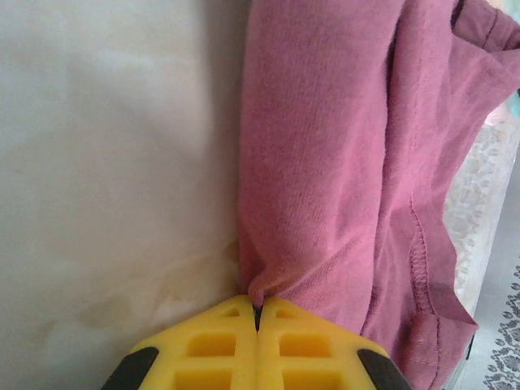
1. How far do the arm's fingertips sit from the maroon cloth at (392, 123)? Use a full sentence.
From the end effector fingertips to the maroon cloth it is 0.090 metres.
